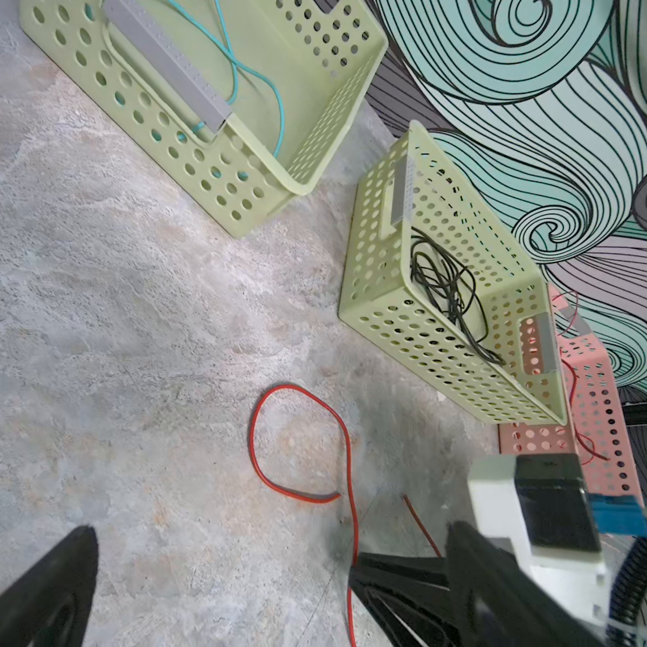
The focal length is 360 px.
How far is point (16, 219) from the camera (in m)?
0.209
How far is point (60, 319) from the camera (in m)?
0.208
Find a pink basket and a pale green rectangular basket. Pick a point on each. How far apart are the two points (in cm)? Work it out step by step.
Pink basket: at (596, 412), depth: about 56.0 cm
Pale green rectangular basket: at (383, 306), depth: about 30.8 cm
Offset in the image plane: about 43.1 cm
Depth offset = 56.0 - 30.8 = 25.2 cm
Straight-line distance = sqrt(offset in the image plane^2 + depth offset^2) = sqrt(43.1^2 + 25.2^2) = 49.9 cm
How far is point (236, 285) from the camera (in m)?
0.286
